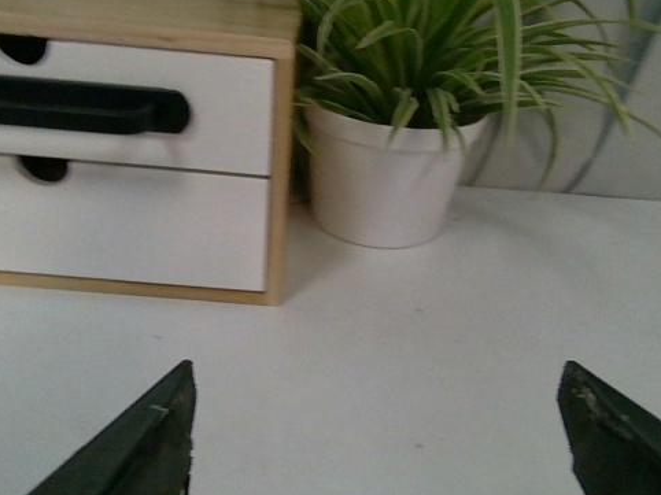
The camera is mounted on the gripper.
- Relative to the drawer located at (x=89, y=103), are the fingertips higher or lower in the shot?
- Lower.
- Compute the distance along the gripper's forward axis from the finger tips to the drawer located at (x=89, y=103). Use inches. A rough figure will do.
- 11 in.
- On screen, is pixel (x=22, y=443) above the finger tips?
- No.
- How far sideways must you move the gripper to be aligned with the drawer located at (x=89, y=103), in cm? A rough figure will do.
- Left by 16 cm.
